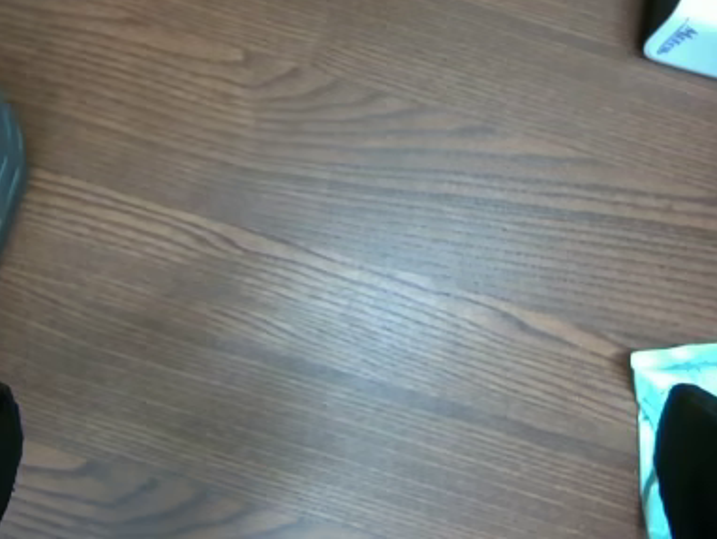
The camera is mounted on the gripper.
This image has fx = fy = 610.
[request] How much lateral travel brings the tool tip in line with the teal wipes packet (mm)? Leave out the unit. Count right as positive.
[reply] +247
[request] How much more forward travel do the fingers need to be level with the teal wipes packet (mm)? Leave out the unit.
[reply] 249
